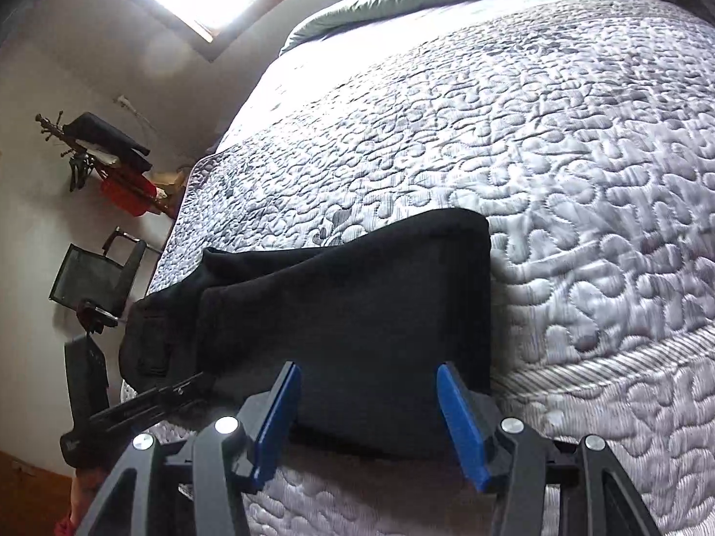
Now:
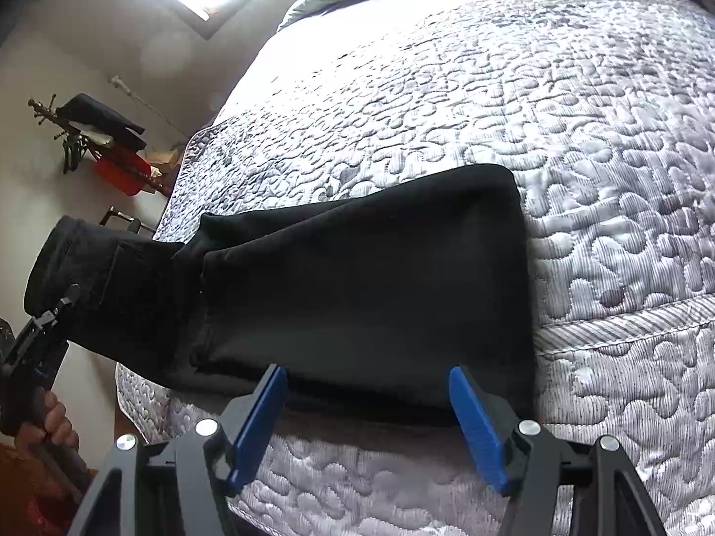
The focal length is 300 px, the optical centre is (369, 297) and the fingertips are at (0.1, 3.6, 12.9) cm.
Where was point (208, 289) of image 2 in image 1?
[206, 324]
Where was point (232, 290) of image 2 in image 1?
[231, 328]
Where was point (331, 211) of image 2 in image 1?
[321, 255]
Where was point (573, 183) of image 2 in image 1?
[554, 227]
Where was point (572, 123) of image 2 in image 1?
[557, 162]
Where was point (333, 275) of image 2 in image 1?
[322, 321]
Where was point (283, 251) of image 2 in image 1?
[275, 293]
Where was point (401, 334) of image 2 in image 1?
[381, 380]
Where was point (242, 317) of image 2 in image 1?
[240, 354]
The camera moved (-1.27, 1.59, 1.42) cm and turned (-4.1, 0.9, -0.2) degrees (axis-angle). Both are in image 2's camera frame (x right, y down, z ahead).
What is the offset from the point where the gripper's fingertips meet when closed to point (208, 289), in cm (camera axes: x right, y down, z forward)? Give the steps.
In image 1: (206, 324)
Lens distortion: too large to triangulate
Depth ≈ 26.2 cm
Right of the camera ≈ -15.7 cm
Down from the camera ≈ -0.8 cm
From the fingertips = (right, down, depth) - fingertips = (-15.7, -0.8, 26.2) - (0.1, 3.6, 12.9) = (-15.8, -4.4, 13.3) cm
If I closed now, would that point be between the fingertips? no
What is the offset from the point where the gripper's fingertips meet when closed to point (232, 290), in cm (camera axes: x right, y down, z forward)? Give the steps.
In image 1: (231, 328)
Lens distortion: too large to triangulate
Depth ≈ 24.5 cm
Right of the camera ≈ -12.1 cm
Down from the camera ≈ -0.6 cm
From the fingertips = (right, down, depth) - fingertips = (-12.1, -0.6, 24.5) - (0.1, 3.6, 12.9) = (-12.2, -4.2, 11.6) cm
If I closed now, would that point be between the fingertips? no
